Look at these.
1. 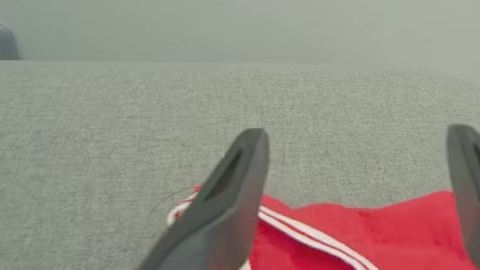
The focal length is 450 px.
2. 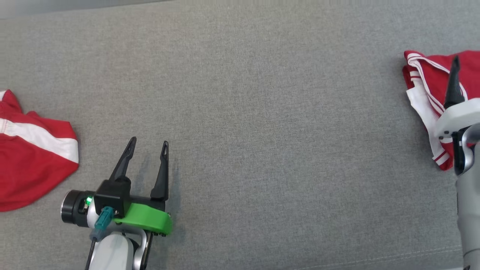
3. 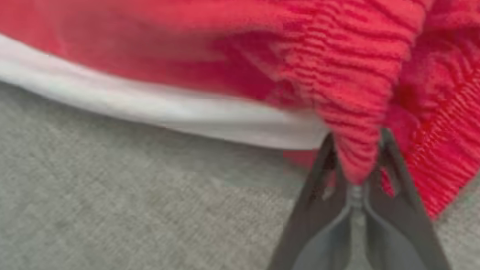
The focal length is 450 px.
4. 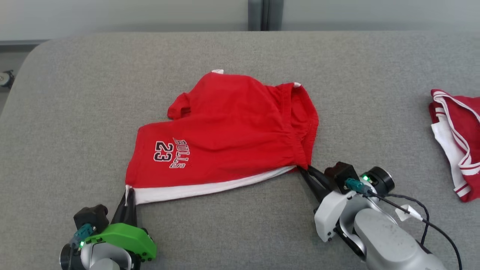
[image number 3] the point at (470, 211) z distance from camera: 4.4 inches
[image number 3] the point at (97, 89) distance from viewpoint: 5.8 inches
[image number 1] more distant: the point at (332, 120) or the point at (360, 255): The point at (332, 120)
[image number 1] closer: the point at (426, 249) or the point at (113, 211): The point at (426, 249)
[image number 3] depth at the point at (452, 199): 4.5 inches
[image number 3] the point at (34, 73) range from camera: 6.2 inches
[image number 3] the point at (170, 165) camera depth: 5.5 inches
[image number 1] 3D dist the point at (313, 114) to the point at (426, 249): 5.4 inches
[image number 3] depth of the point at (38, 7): 6.2 inches
